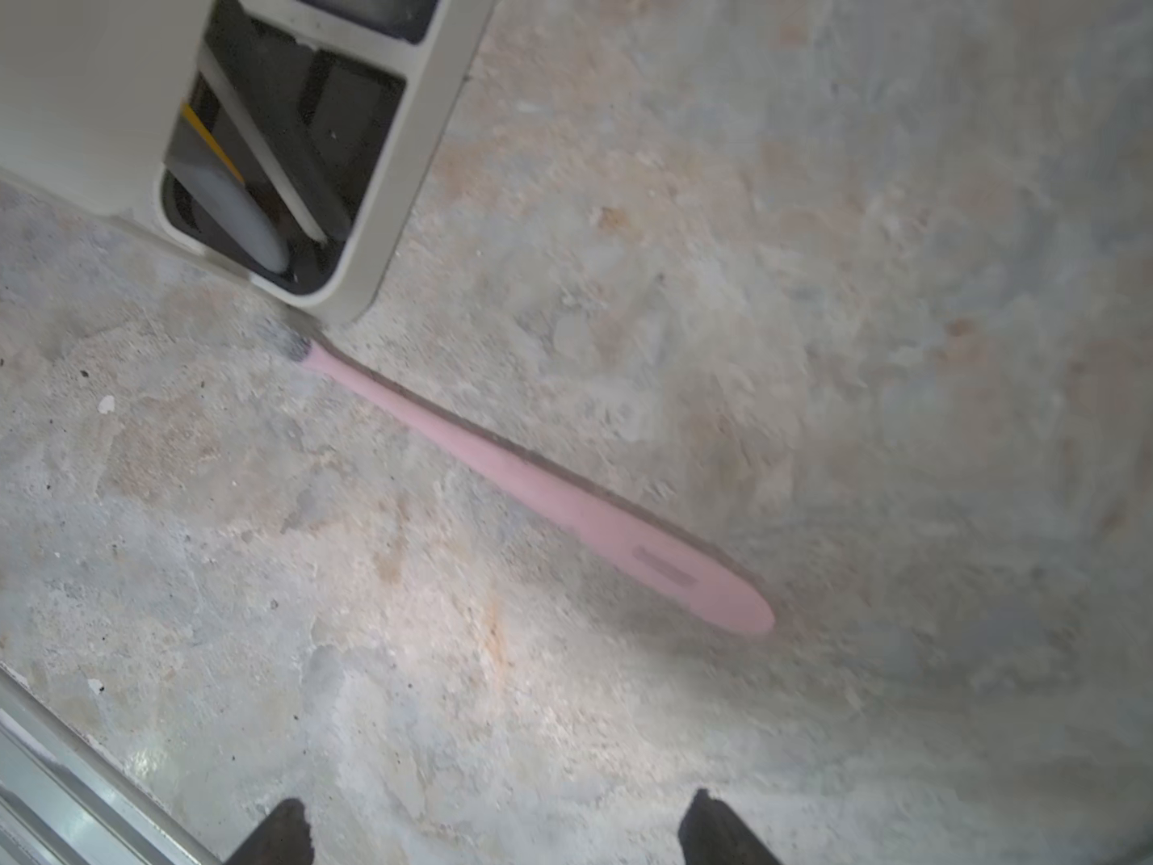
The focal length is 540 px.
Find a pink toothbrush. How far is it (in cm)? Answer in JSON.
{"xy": [660, 560], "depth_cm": 16.3}
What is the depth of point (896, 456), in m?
0.144
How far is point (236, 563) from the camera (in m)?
0.210
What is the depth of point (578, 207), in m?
0.164
